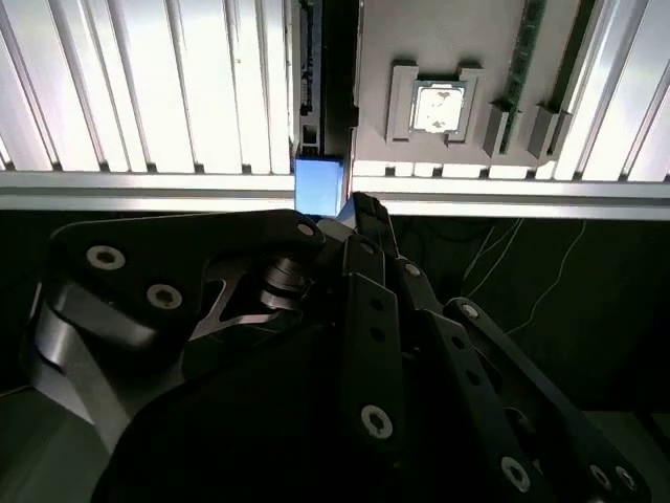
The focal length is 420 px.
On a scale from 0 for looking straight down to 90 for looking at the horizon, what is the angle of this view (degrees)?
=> 33
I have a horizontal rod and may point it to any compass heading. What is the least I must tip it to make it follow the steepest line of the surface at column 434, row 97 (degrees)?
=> 0
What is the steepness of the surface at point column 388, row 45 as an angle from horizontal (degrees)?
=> 2
